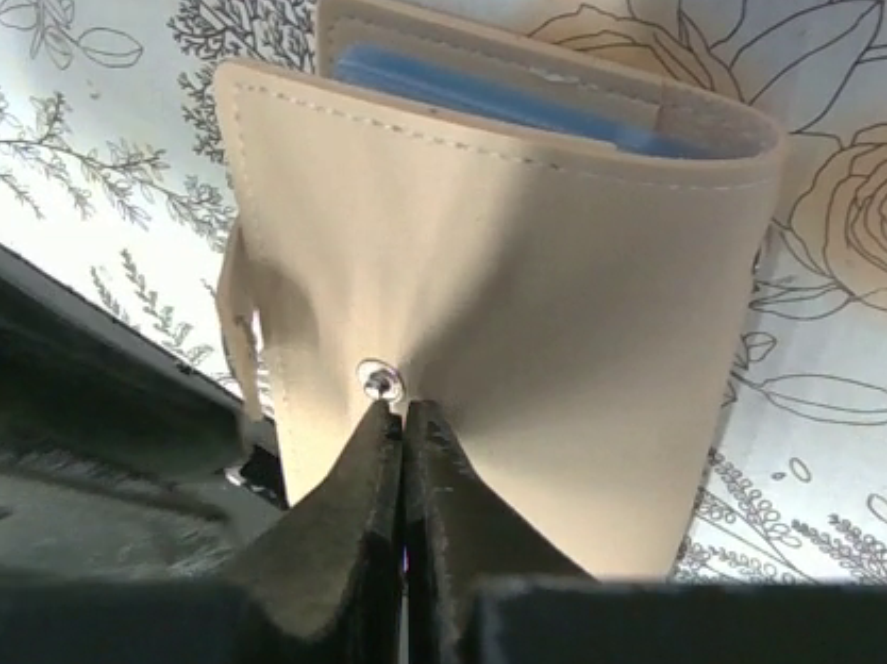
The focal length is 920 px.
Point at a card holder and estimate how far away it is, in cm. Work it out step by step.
Location: (498, 262)
Edges: (236, 221), (732, 351)
Apparent size = √((732 − 236)² + (351 − 221)²) = 513 px
Actual size ≈ 7.8 cm
Depth = focal length × actual size / apparent size = 920 × 7.8 / 513 = 14.0 cm
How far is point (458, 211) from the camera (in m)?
0.13
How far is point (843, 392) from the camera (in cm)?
13.1
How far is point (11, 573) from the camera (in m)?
0.13
